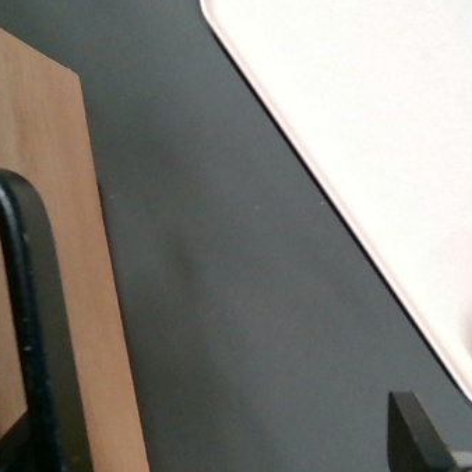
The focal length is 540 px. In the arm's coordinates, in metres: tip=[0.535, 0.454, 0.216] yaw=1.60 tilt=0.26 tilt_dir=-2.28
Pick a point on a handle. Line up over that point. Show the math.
Handle: at (30, 300)
Spot straight below the gripper: (311, 306)
Gap right in the picture ≈ -0.031 m
Gap up in the picture ≈ 0.034 m
Picture right, in the arm's axes = (cos(yaw), sin(yaw)) = (cos(1.60), sin(1.60)) = (-0.029, 1.000)
Picture up, in the arm's axes = (-sin(yaw), cos(yaw)) = (-1.000, -0.029)
Move = gap right * picture right + gap up * picture up = -0.031 * (-0.029, 1.000) + 0.034 * (-1.000, -0.029) = (-0.033, -0.032) m
Goal = tip + move = (0.535, 0.454) + (-0.033, -0.032) = (0.502, 0.422) m
Distance to move = sqrt((-0.033)^2 + (-0.032)^2) = 0.046 m
Lined up before moving (within 0.02 m)? 0.046 >= 0.02, so no
